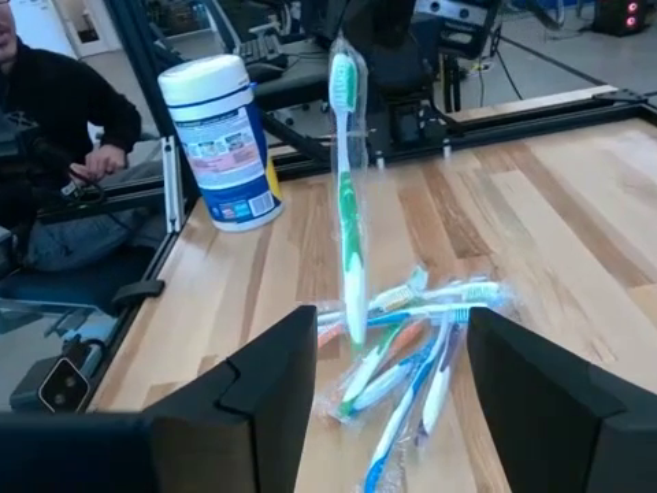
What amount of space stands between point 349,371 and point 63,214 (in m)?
0.659

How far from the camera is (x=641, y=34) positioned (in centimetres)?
445.1

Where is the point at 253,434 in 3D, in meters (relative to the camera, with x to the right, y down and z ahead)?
(-0.010, 0.025, 0.060)

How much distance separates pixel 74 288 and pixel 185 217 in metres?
0.763

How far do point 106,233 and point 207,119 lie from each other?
883 millimetres

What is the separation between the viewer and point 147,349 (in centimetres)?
46.1

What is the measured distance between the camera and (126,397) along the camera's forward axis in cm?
41.0

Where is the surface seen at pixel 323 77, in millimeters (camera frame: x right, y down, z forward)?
(-10, -415, 1094)

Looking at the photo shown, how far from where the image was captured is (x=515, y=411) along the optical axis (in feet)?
0.256

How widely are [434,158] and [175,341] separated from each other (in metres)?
0.475

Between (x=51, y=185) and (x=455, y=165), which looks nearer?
(x=455, y=165)

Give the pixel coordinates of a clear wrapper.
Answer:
(349, 206)

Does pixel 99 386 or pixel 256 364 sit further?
pixel 99 386

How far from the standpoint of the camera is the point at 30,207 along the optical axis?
1.204 meters

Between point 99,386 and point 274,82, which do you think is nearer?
point 99,386

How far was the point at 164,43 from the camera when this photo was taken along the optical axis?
646 mm

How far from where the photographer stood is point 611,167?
1.895 feet

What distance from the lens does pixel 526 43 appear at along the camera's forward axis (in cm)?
493.1
